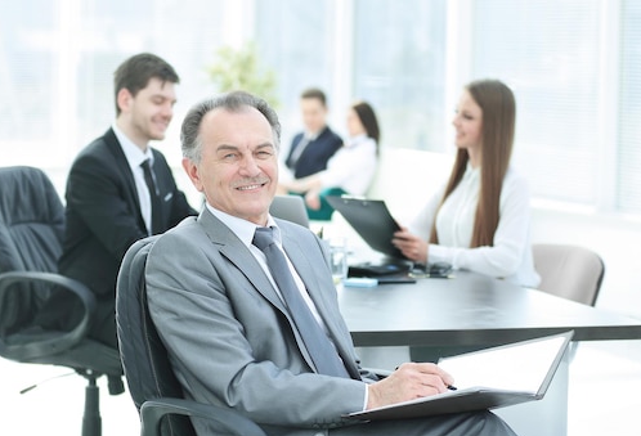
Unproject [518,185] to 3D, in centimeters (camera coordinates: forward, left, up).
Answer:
(469, -79, 13)

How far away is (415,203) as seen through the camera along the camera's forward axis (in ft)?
28.5

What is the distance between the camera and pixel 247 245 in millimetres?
2784

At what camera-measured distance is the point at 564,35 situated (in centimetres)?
826

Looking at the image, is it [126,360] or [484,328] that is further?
[484,328]

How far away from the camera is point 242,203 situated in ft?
9.10

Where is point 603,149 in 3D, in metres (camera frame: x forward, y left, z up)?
(7.86, -1.88, 0.45)

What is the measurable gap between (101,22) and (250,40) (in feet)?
4.80

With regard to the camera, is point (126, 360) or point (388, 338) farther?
point (388, 338)

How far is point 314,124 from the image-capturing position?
9991mm

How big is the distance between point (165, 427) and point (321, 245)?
66 centimetres

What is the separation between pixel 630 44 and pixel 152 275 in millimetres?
5737

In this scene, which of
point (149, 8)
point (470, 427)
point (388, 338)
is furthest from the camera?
point (149, 8)

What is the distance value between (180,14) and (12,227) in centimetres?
772

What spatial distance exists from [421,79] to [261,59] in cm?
236

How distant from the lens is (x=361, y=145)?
9241 millimetres

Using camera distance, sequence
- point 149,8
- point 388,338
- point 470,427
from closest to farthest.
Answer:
point 470,427
point 388,338
point 149,8

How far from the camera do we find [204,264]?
2625mm

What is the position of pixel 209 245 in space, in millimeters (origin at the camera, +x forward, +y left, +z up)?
(2685, 252, -61)

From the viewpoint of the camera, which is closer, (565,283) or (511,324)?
(511,324)

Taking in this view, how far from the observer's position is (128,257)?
107 inches

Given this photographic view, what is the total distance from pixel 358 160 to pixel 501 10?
5.15 feet

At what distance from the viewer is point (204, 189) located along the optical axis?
2844mm
